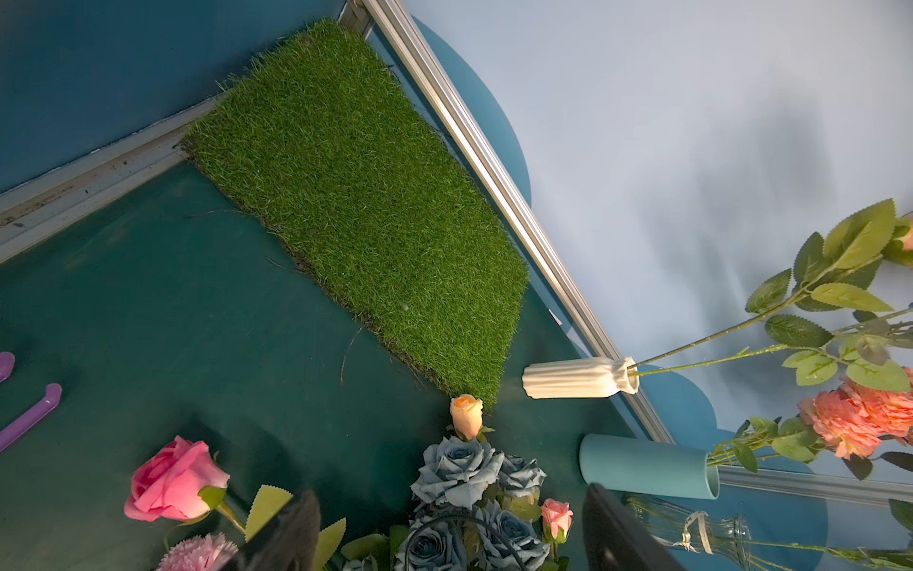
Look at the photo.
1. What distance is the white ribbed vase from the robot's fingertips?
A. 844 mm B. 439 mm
B
